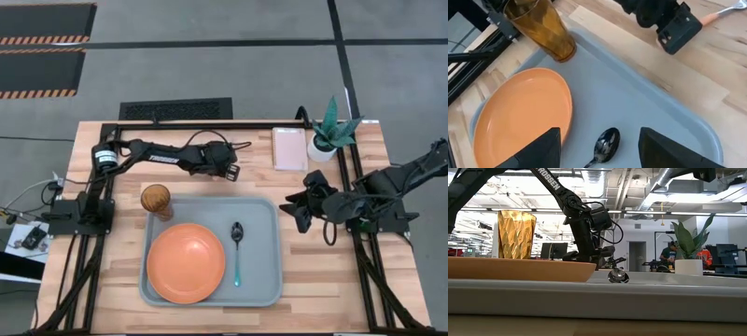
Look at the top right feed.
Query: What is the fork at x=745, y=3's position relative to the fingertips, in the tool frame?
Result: right by 10.8 inches, up by 3.0 inches, forward by 12.9 inches
